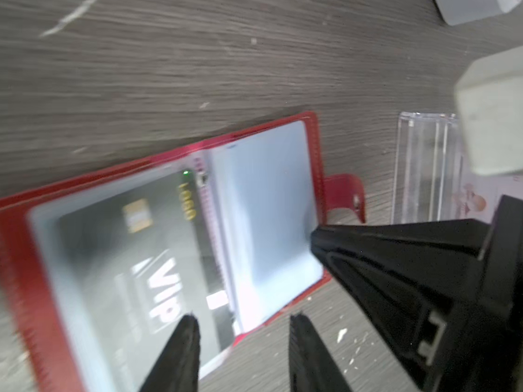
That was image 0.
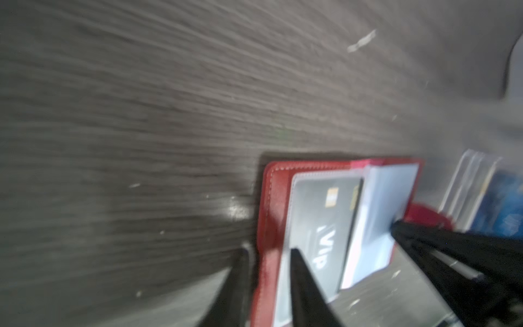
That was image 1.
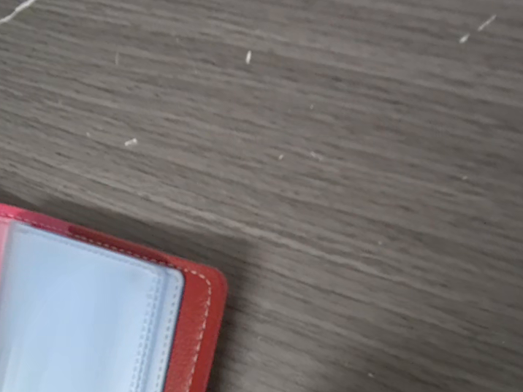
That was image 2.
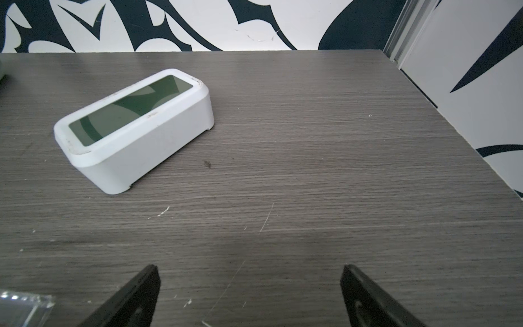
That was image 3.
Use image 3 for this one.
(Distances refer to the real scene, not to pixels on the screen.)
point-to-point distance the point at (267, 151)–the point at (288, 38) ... 0.295 m.
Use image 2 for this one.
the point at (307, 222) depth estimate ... 0.130 m.
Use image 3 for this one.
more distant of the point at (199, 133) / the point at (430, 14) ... The point at (430, 14).
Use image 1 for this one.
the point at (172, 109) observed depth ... 0.064 m.
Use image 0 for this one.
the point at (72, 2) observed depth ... 0.099 m.
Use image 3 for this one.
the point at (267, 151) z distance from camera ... 0.210 m.
